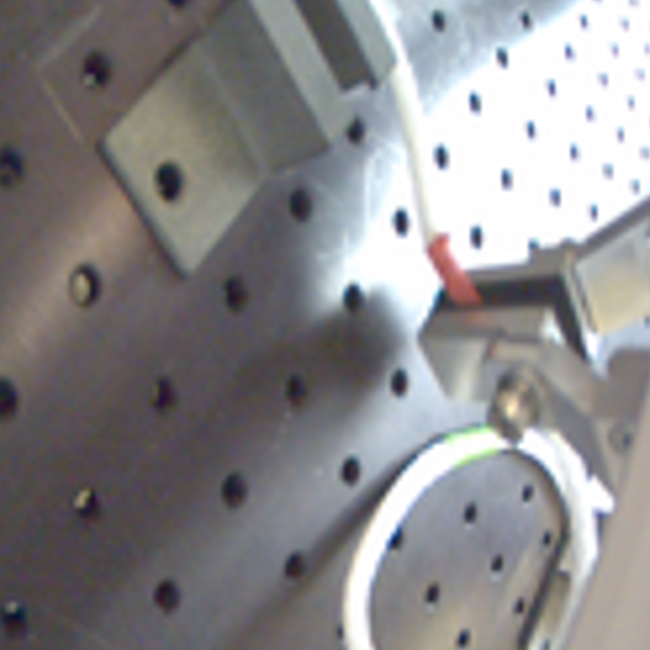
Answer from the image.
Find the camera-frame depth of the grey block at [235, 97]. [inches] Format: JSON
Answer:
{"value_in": 4.4}
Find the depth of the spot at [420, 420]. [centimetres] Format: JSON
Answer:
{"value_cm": 15.6}
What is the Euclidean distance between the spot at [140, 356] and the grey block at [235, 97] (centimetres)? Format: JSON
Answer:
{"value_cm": 4.5}
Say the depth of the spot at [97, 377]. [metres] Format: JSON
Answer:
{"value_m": 0.103}
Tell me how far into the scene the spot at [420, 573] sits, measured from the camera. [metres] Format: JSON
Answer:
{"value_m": 0.157}
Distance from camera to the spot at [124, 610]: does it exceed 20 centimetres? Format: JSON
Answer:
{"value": false}
